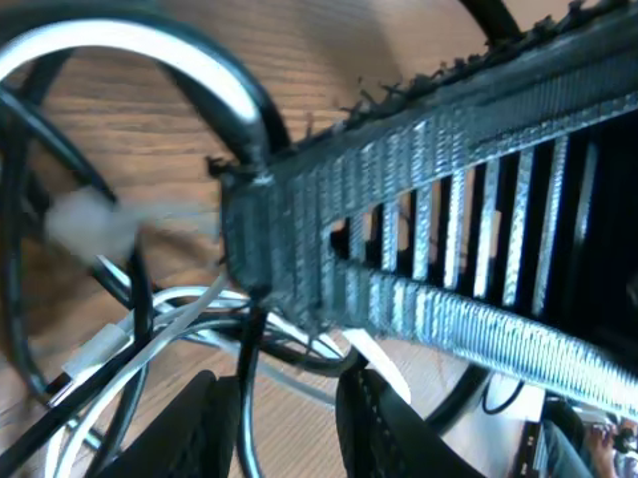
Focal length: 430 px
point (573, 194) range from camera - 6.5 cm
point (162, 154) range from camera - 15.8 cm
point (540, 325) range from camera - 6.4 cm
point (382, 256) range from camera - 6.3 cm
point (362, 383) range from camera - 8.5 cm
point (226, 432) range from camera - 8.4 cm
